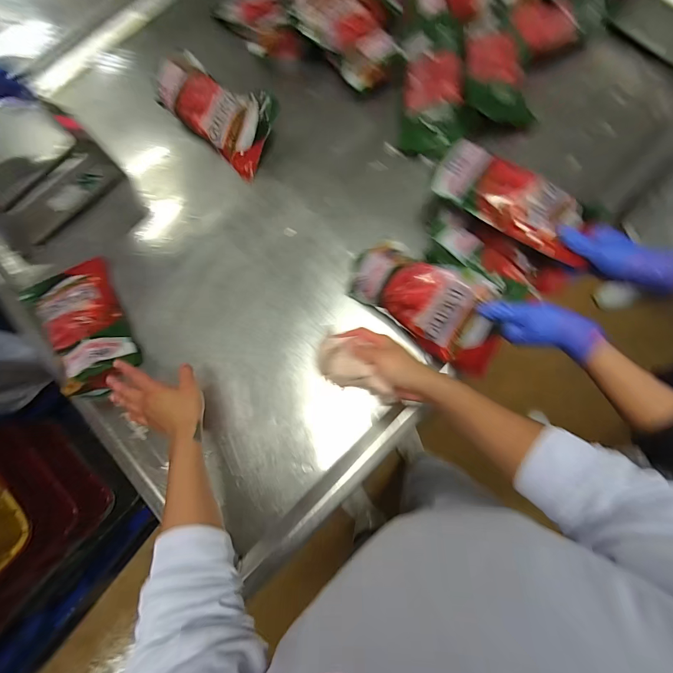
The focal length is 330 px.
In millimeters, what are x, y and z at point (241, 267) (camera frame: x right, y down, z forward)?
(-184, -135, 652)

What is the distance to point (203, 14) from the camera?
0.801 metres

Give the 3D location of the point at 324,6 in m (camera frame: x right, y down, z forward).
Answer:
(-0.025, -0.683, 0.691)

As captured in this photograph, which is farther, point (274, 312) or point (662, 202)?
point (662, 202)

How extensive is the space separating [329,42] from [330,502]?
88.9 centimetres

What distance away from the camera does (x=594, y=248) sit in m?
0.472

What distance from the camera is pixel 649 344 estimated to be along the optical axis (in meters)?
1.290

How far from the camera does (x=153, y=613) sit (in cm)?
32.9

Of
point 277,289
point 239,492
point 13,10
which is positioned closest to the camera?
point 239,492

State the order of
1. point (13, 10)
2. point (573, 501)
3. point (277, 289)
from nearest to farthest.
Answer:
point (573, 501) < point (277, 289) < point (13, 10)

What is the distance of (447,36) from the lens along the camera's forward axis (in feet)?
2.143

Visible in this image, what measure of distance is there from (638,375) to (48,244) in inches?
41.35

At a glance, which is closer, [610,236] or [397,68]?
[610,236]

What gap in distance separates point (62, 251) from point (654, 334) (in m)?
1.874

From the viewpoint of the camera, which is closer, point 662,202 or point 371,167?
point 371,167

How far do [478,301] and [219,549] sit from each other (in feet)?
1.543

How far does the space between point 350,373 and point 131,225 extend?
604 millimetres

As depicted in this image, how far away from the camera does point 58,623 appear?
3.743ft

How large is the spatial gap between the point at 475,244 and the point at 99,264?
2.345 ft

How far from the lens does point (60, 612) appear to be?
1129 mm

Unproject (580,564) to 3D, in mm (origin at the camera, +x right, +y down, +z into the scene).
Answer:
(165, 154, 226)

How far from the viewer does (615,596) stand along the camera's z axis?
196mm

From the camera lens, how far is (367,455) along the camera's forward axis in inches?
21.65
